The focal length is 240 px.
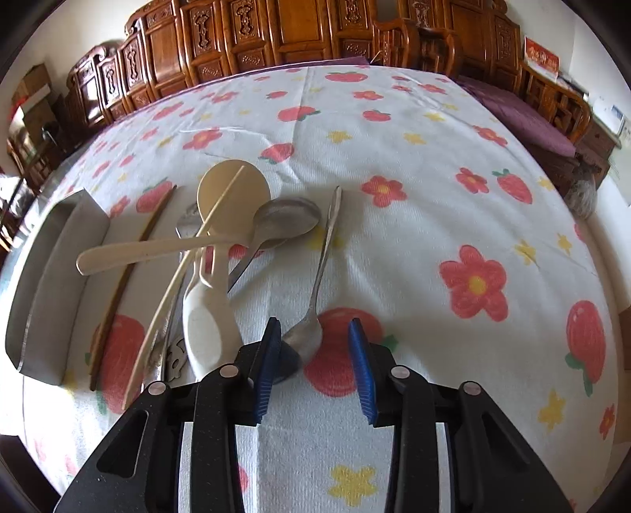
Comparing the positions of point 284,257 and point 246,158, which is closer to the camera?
point 284,257

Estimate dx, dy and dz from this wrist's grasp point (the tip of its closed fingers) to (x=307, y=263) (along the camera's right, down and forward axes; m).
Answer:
(-0.006, -0.039, 0.022)

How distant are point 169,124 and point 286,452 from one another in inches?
18.82

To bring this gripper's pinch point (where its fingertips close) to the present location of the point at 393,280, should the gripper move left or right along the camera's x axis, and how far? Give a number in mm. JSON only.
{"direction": "right", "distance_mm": 47}

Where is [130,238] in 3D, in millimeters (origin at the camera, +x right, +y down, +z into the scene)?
(-177, -27, 184)

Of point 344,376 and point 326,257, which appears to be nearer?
point 344,376

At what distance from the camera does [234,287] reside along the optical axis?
14.8cm

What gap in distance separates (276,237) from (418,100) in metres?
0.312

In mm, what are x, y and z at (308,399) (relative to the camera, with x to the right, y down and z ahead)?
(-3, 68, 112)

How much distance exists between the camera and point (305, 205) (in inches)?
6.80

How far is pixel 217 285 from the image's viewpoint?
121mm

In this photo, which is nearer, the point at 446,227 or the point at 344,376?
the point at 344,376

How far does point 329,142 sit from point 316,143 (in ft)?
0.040

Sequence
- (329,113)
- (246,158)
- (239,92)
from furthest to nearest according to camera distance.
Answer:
(239,92) > (329,113) > (246,158)

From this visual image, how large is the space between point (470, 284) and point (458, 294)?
0.041ft

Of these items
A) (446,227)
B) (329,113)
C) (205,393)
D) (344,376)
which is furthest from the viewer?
(329,113)

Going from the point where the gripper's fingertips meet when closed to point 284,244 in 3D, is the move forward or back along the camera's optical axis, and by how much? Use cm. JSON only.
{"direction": "forward", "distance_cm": 3.0}

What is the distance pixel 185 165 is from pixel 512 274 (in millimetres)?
328

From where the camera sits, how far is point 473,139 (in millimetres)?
218

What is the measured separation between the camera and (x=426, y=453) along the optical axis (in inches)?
1.68

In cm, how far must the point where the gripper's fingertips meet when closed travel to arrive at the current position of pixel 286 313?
2.0

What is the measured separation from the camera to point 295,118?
0.841 feet

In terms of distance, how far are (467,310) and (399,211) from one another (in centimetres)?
8.5

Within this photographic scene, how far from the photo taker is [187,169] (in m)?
0.225

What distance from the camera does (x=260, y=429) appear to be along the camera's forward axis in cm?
10.4

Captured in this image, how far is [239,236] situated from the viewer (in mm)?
150

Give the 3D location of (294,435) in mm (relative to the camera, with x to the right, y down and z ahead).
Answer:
(-10, 86, 102)
